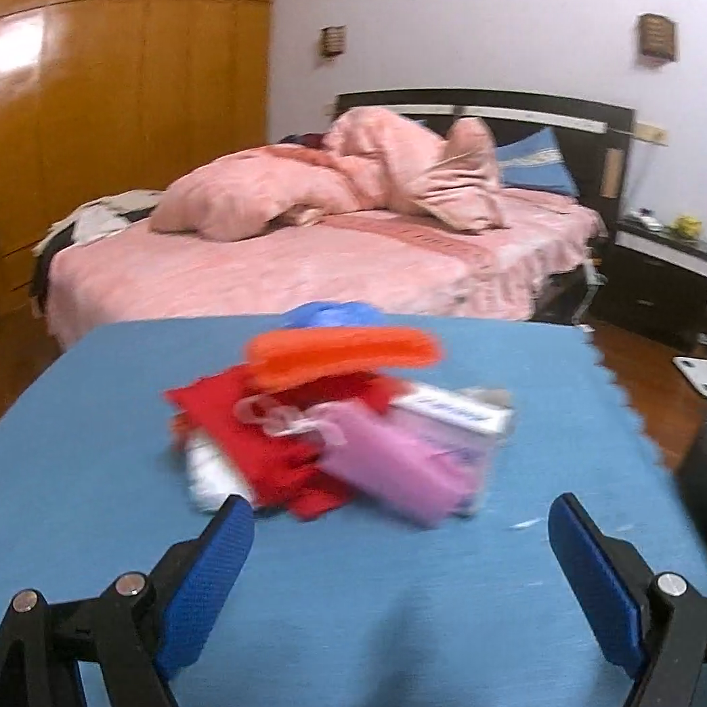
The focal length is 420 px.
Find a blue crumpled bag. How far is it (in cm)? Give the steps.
Location: (332, 314)
Endpoints: (281, 315), (382, 313)
Apparent span = √((382 - 281)² + (315 - 313)²) = 101 px
Real span ≈ 9.1 cm
Depth = focal length × real span / apparent span = 420 × 9.1 / 101 = 37.8 cm
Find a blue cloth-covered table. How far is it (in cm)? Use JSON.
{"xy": [61, 490], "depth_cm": 21.5}
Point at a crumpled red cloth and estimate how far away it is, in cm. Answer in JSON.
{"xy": [237, 422], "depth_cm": 20.2}
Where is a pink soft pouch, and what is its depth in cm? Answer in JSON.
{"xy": [399, 477], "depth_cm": 20.4}
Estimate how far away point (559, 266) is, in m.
1.343
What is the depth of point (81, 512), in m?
0.204
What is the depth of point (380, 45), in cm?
204.0
